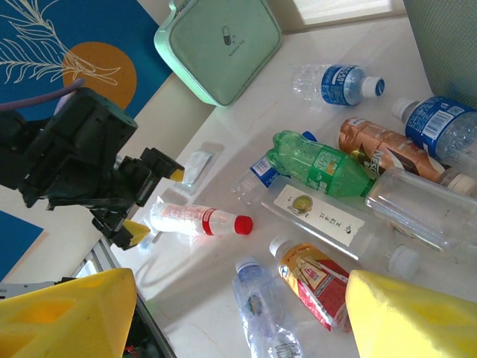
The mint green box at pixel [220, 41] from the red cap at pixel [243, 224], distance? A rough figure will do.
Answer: ~43 cm
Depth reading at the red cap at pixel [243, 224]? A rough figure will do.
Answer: ~46 cm
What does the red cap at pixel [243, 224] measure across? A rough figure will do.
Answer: ~3 cm
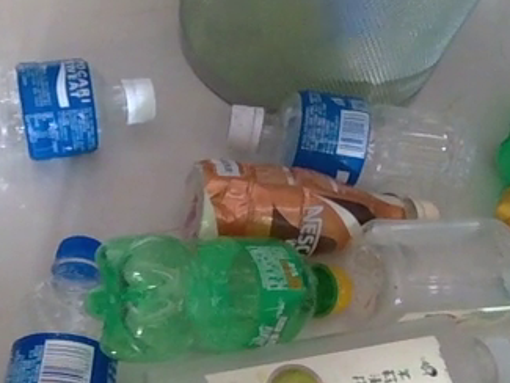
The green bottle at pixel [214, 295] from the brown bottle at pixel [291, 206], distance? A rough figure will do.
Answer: ~9 cm
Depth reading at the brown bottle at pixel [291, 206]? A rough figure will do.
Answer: ~36 cm
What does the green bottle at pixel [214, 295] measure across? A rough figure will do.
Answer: ~6 cm
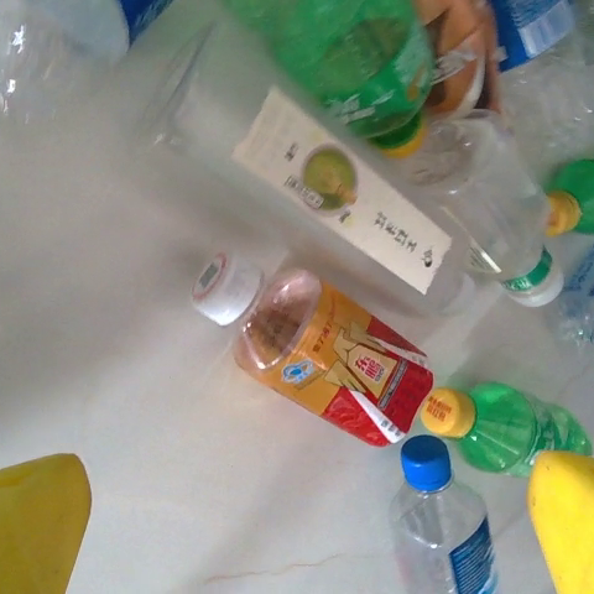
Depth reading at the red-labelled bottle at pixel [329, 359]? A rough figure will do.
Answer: ~22 cm
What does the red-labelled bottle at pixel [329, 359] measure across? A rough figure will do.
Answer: ~5 cm
